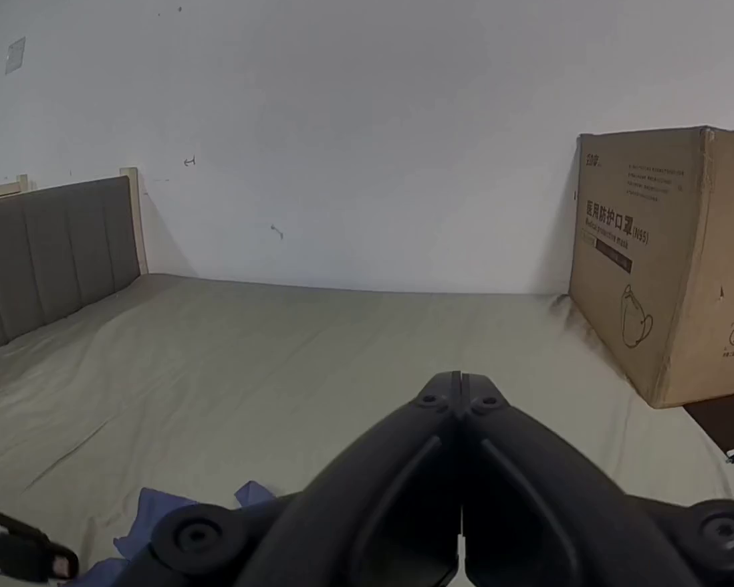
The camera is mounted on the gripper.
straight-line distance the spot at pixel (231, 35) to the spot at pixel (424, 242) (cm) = 91.9
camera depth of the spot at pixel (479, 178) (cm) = 101.7
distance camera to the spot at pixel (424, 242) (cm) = 111.5
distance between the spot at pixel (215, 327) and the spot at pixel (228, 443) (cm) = 43.6
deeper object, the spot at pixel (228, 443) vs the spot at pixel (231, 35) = spot at pixel (231, 35)
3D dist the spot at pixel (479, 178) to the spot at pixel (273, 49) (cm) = 75.8
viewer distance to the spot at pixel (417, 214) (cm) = 109.1
